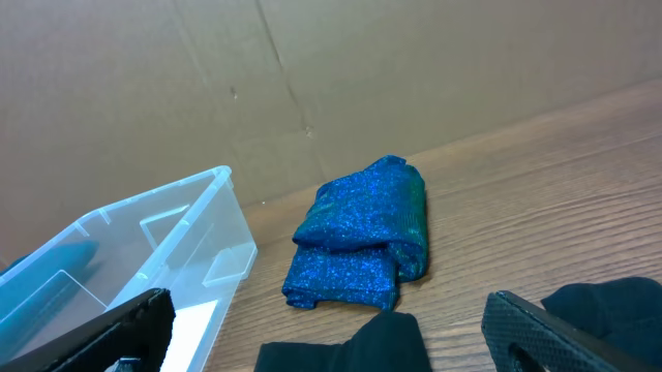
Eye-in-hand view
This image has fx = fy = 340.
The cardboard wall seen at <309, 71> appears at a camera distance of 0.570m.
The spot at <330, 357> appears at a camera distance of 0.290m.
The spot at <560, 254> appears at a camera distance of 0.308m.
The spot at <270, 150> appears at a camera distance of 0.637m.
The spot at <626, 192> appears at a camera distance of 0.347m.
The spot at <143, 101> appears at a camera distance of 0.612m.
